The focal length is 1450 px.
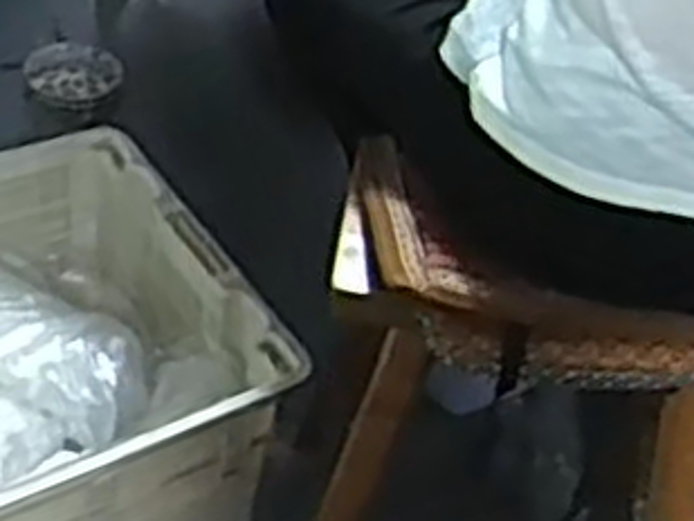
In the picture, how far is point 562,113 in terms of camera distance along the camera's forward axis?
3.476 feet

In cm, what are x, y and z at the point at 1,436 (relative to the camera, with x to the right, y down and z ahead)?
(-31.9, 16.2, 130.8)

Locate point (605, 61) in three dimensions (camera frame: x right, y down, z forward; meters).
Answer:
(0.178, -0.136, 1.028)

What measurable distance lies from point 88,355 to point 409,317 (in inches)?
13.92

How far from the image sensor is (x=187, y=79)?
2.178 m

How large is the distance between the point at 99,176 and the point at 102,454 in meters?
0.400

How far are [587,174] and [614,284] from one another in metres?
0.193

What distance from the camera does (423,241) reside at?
117.8cm

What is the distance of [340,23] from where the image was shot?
1.308m

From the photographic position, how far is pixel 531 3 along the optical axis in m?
1.104

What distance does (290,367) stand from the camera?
139.2 cm

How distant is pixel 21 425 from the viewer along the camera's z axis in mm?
1315

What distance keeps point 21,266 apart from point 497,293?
61.7 centimetres

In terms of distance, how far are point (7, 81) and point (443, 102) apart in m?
1.073

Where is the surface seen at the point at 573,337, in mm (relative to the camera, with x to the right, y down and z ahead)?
(178, 62, 1150)

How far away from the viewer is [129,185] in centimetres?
156.5

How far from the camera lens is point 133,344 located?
1.428 meters
